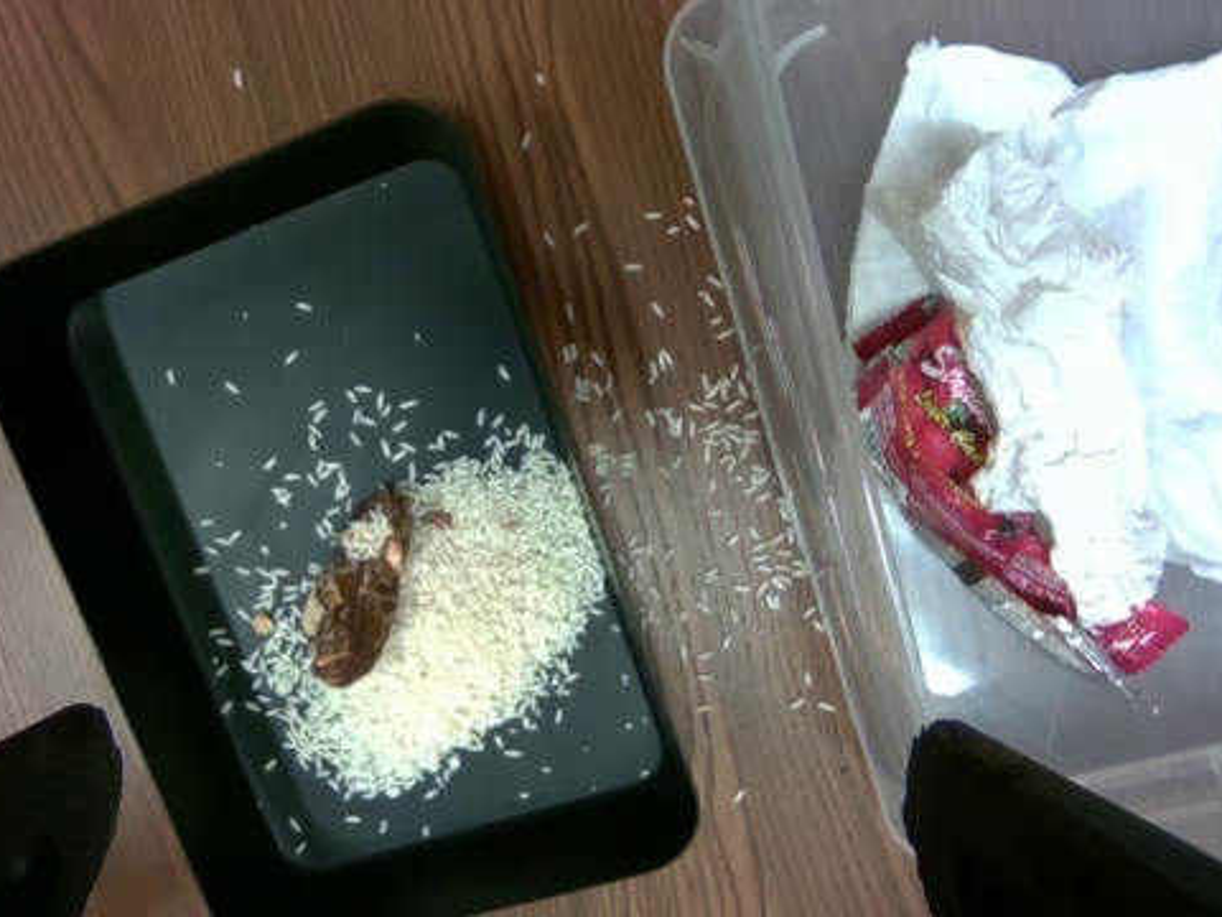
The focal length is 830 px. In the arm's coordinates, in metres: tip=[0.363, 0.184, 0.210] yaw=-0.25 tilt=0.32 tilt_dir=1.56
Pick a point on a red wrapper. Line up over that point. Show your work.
Red wrapper: at (925, 406)
Where the gripper would land: (560, 471)
Error right in the image ~ 0.120 m
Error up in the image ~ 0.028 m
Image right, in the arm's axes = (cos(yaw), sin(yaw)) = (cos(-0.25), sin(-0.25)) = (0.969, -0.247)
Image up, in the arm's axes = (-sin(yaw), cos(yaw)) = (0.247, 0.969)
Move = error right * image right + error up * image up = 0.120 * (0.969, -0.247) + 0.028 * (0.247, 0.969) = (0.123, -0.003) m
New position = tip + move = (0.363, 0.184) + (0.123, -0.003) = (0.486, 0.181) m
Length of the move = sqrt(0.123**2 + (-0.003)**2) = 0.123 m
Lined up before moving (within 0.02 m)? 0.123 >= 0.02, so no
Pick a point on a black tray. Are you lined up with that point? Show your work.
Black tray: at (342, 225)
Where the gripper would land: (560, 471)
Error right in the image ~ -0.081 m
Error up in the image ~ 0.089 m
Image right, in the arm's axes = (cos(yaw), sin(yaw)) = (cos(-0.25), sin(-0.25)) = (0.969, -0.247)
Image up, in the arm's axes = (-sin(yaw), cos(yaw)) = (0.247, 0.969)
Move = error right * image right + error up * image up = -0.081 * (0.969, -0.247) + 0.089 * (0.247, 0.969) = (-0.057, 0.106) m
New position = tip + move = (0.363, 0.184) + (-0.057, 0.106) = (0.306, 0.290) m
Length of the move = sqrt((-0.057)**2 + 0.106**2) = 0.120 m
Lined up (within 0.02 m)? 0.120 >= 0.02, so no
